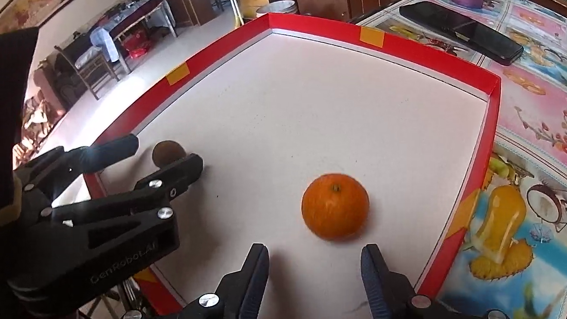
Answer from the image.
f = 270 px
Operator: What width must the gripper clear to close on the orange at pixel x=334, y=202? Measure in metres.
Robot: 0.032
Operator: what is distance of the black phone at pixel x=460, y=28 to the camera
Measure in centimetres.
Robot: 24.9
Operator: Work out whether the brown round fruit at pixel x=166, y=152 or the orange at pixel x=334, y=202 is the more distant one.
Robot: brown round fruit
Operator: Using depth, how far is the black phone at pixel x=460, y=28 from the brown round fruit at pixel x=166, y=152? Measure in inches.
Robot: 13.5
